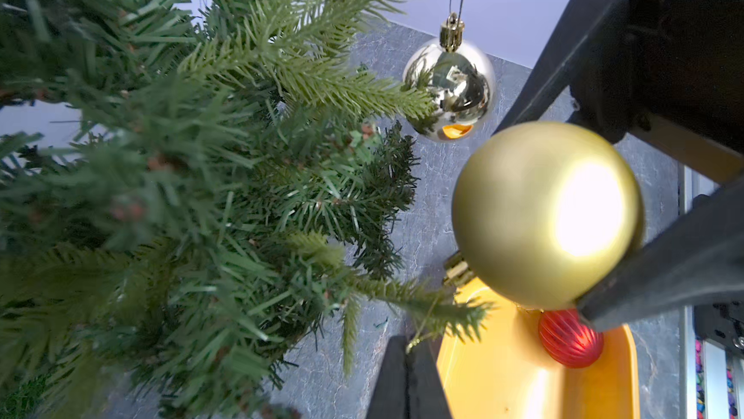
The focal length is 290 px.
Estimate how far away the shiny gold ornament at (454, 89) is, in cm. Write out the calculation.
Physical size ≈ 5.3 cm
Edges: (415, 52), (484, 117)
Apparent size = √((484 - 415)² + (117 - 52)²) = 95 px
Depth = focal length × physical size / apparent size = 290 × 5.3 / 95 = 16.2 cm
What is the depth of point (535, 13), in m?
0.530
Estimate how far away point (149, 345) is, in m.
0.121
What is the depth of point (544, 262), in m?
0.076
